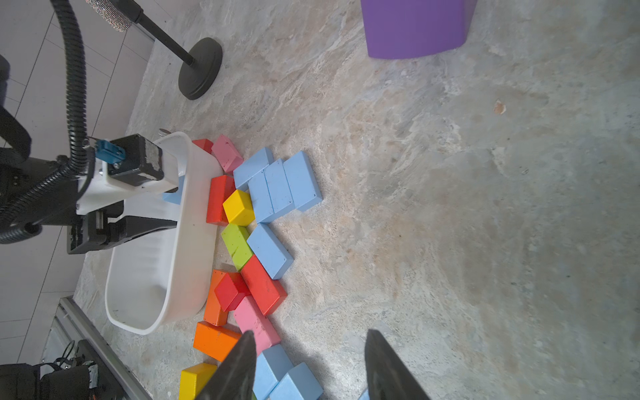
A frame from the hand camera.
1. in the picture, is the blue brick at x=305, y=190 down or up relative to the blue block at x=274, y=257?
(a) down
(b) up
(b)
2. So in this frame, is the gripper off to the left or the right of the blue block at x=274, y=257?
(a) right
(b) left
(a)
